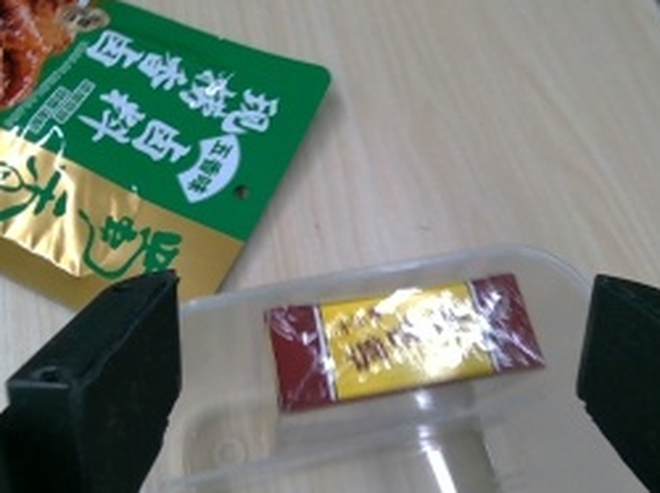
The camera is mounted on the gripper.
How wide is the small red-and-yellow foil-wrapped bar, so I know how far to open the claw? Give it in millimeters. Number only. 21
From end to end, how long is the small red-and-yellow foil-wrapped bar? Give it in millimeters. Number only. 56
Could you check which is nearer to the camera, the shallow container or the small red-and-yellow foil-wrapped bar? small red-and-yellow foil-wrapped bar
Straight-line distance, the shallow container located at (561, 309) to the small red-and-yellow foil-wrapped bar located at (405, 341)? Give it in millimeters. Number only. 83
